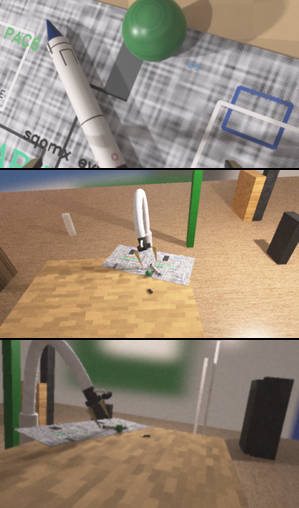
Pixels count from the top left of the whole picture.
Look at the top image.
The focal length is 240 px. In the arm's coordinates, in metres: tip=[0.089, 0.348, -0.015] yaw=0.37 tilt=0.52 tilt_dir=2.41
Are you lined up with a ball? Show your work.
Ball: at (154, 27)
Where the gripper would land: (144, 157)
Offset right in the image ≈ 0.013 m
Offset up in the image ≈ 0.073 m
Image right, in the arm's axes = (cos(yaw), sin(yaw)) = (cos(0.37), sin(0.37)) = (0.932, 0.362)
Image up, in the arm's axes = (-sin(yaw), cos(yaw)) = (-0.362, 0.932)
Move = offset right × image right + offset up × image up = 0.013 × (0.932, 0.362) + 0.073 × (-0.362, 0.932) = (-0.014, 0.073) m
New position = tip + move = (0.089, 0.348) + (-0.014, 0.073) = (0.075, 0.421) m
Length of the move = √((-0.014)² + 0.073²) = 0.074 m
Lined up (within 0.02 m)? 0.074 ≥ 0.02, so no
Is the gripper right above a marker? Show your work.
Marker: at (88, 112)
Where the gripper would land: (144, 157)
Offset right in the image ≈ -0.034 m
Offset up in the image ≈ 0.029 m
Image right, in the arm's axes = (cos(yaw), sin(yaw)) = (cos(0.37), sin(0.37)) = (0.932, 0.362)
Image up, in the arm's axes = (-sin(yaw), cos(yaw)) = (-0.362, 0.932)
Move = offset right × image right + offset up × image up = -0.034 × (0.932, 0.362) + 0.029 × (-0.362, 0.932) = (-0.042, 0.015) m
New position = tip + move = (0.089, 0.348) + (-0.042, 0.015) = (0.047, 0.363) m
Length of the move = √((-0.042)² + 0.015²) = 0.045 m
Lined up (within 0.02 m)? 0.045 ≥ 0.02, so no
